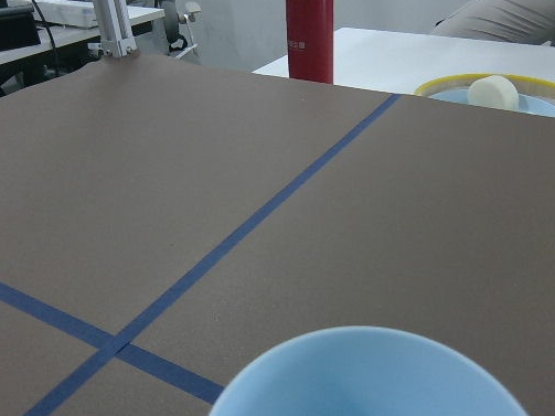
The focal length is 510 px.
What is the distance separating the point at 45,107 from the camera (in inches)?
22.42

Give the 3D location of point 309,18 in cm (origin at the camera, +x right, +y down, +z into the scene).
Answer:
(4.1, -24.3, 65.9)

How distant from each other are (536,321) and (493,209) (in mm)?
109

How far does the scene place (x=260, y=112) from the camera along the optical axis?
52.6 centimetres

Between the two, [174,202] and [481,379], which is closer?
[481,379]

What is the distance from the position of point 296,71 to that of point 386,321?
502 mm

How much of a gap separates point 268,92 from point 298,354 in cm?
47.4

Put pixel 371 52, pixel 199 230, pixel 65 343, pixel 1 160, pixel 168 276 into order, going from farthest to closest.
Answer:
pixel 371 52
pixel 1 160
pixel 199 230
pixel 168 276
pixel 65 343

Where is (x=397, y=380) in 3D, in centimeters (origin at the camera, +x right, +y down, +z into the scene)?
(3.2, 4.6, 13.4)

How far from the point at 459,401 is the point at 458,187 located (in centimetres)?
27.2

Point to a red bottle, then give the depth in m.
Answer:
(310, 14), 0.657 m

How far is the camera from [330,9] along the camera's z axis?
663 mm

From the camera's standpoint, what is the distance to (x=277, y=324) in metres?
0.266

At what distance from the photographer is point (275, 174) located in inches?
16.10

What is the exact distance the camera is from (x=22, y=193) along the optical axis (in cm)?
40.7

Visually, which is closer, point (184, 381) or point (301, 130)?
point (184, 381)

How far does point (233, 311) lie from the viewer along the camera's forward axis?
0.278m

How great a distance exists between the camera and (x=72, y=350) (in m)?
0.262
